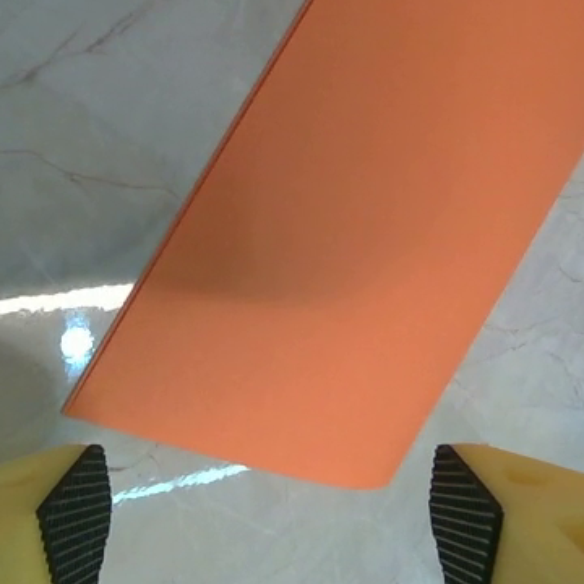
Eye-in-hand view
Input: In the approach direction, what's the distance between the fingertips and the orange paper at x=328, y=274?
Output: 35 mm.
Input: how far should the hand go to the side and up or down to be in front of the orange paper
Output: 11 mm to the right; 14 mm up.
